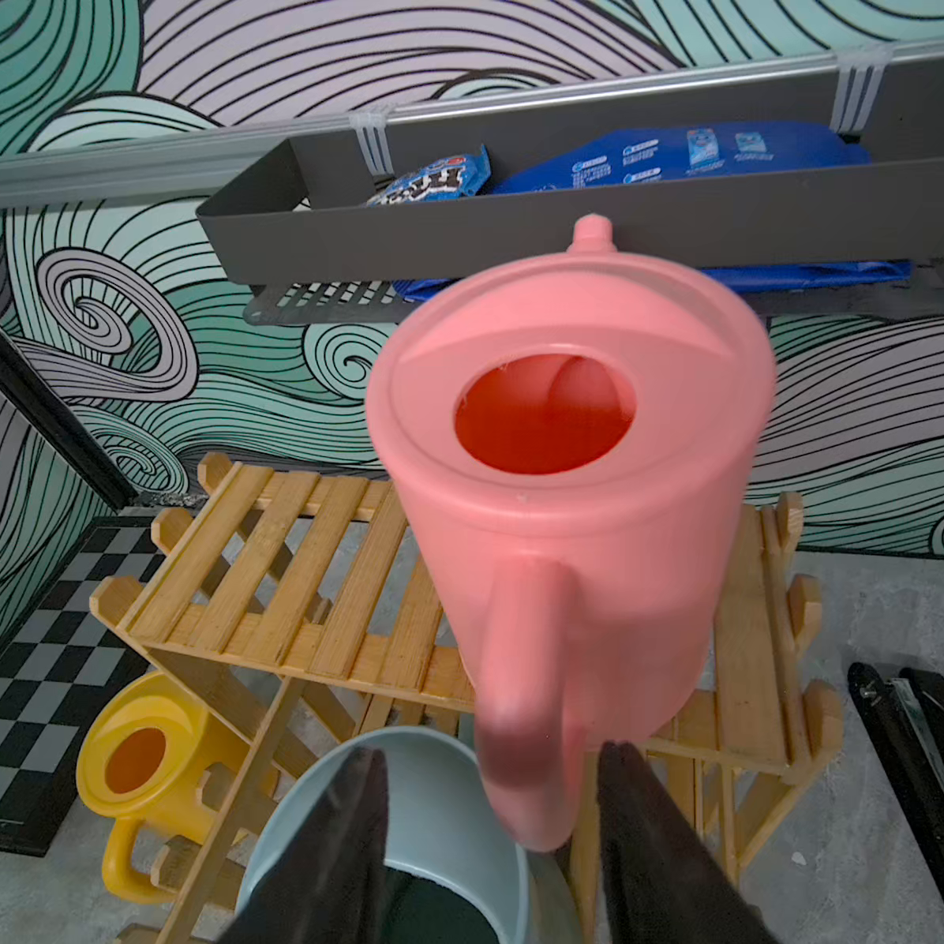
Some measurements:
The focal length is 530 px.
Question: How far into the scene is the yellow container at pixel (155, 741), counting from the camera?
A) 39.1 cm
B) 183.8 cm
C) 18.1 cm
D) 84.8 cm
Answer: A

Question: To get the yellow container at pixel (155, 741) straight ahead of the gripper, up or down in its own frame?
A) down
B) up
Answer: A

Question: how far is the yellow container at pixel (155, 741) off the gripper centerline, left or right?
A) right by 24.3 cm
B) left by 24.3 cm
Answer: B

